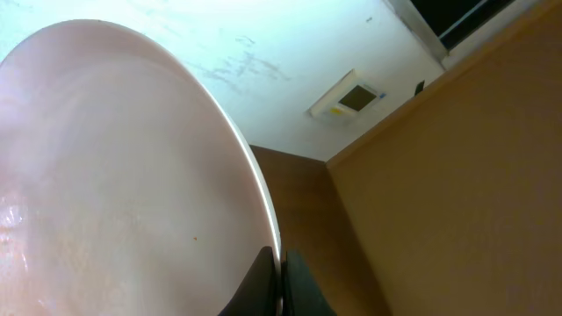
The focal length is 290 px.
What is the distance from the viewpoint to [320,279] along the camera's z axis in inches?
21.40

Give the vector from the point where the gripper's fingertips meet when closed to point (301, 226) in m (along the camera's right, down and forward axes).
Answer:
(0.049, 0.111, 0.500)

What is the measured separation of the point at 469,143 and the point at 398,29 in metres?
0.311

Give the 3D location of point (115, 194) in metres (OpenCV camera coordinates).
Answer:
(-0.079, 0.018, 0.138)

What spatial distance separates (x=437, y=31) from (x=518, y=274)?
1.656 feet

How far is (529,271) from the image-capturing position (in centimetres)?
51.7

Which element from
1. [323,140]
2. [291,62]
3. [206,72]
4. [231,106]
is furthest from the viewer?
[323,140]

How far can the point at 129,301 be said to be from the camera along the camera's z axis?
0.141 meters

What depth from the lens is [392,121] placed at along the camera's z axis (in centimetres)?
73.1

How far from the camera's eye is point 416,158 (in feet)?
2.232

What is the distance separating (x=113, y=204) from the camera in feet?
0.457

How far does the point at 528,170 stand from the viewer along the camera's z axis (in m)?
0.545

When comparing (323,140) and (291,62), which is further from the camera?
(323,140)

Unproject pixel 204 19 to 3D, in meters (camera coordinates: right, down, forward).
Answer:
(-0.096, -0.177, 0.366)

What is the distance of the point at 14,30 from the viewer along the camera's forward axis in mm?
308

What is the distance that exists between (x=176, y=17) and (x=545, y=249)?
0.714m

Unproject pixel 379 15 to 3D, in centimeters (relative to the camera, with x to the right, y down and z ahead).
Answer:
(16.1, -22.5, 44.9)

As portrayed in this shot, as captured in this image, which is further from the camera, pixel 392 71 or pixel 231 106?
pixel 392 71

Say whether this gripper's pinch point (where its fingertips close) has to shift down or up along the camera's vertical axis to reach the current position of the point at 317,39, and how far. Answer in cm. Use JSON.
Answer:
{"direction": "up", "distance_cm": 22.1}

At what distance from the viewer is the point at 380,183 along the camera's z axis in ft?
2.380

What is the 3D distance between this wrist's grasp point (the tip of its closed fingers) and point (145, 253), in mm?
74

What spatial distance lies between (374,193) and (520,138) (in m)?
0.318

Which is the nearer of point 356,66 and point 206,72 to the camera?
point 206,72

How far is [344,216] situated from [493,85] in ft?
1.446

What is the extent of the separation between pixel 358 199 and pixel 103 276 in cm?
68.2

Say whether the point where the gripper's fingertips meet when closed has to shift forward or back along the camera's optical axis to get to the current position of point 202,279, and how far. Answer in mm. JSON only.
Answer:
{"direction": "forward", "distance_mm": 26}

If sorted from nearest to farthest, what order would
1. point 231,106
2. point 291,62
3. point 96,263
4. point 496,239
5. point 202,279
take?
point 202,279
point 96,263
point 291,62
point 231,106
point 496,239
